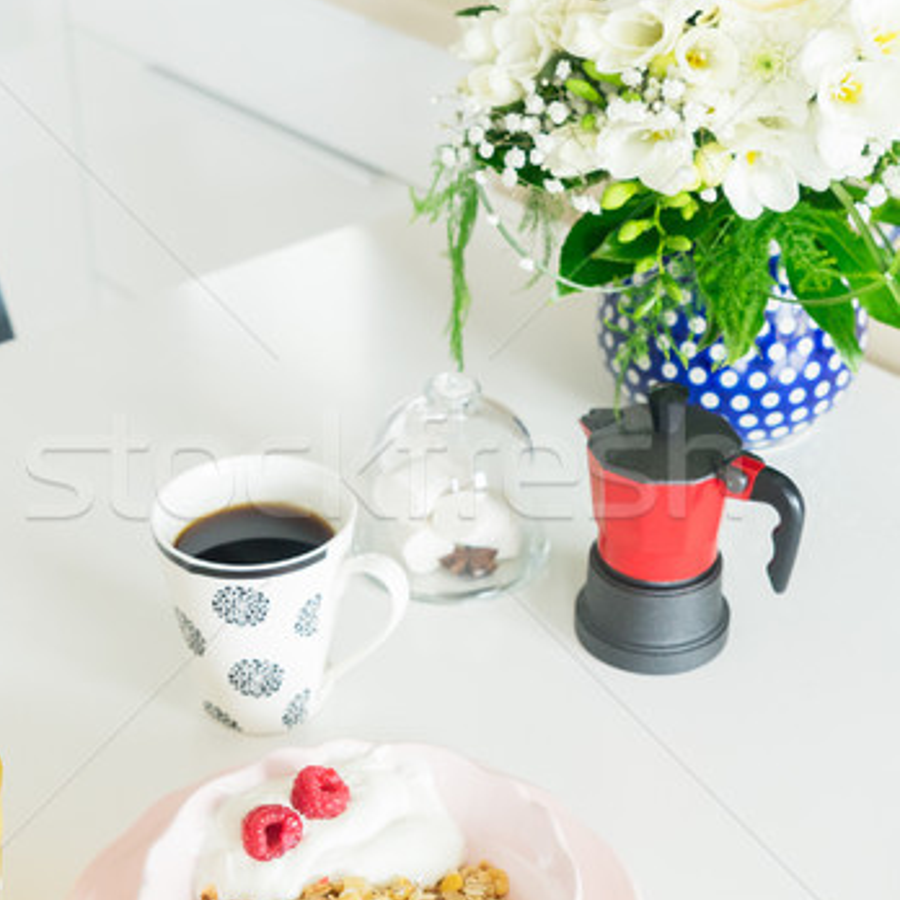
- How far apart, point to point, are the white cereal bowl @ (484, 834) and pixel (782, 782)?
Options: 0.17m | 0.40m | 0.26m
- 0.17m
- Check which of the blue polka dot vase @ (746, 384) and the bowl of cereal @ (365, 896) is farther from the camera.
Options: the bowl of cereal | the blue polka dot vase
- the blue polka dot vase
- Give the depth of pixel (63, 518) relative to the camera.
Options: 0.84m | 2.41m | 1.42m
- 1.42m
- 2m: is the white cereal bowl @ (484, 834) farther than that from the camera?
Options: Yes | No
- No
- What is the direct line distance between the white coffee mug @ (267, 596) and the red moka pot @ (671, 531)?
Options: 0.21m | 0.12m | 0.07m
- 0.21m
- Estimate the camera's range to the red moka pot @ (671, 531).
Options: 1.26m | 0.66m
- 1.26m
